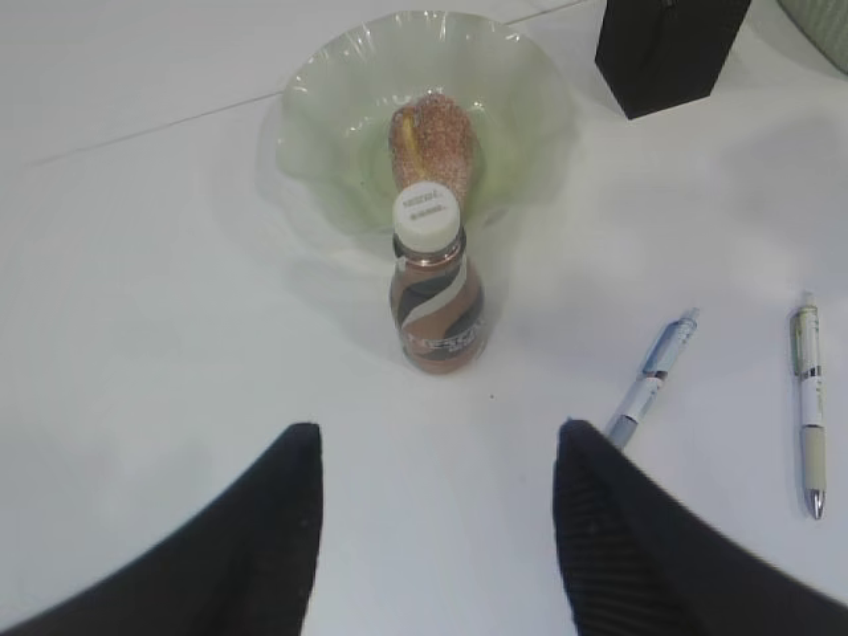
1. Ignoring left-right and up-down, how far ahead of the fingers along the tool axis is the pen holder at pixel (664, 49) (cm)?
~40.1 centimetres.
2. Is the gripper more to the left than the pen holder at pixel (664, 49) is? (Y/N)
Y.
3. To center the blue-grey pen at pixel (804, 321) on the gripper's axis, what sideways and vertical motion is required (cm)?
24.7 centimetres to the right, 9.9 centimetres down.
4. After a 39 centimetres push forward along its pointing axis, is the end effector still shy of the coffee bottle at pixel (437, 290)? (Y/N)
N.
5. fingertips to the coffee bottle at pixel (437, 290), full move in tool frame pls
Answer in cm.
0.3 centimetres to the right, 4.8 centimetres down, 22.3 centimetres forward.
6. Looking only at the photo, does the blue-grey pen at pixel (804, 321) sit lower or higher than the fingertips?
Higher.
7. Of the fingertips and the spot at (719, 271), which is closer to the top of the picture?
The spot at (719, 271).
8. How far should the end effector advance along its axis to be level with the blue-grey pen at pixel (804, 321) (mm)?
~301 millimetres.
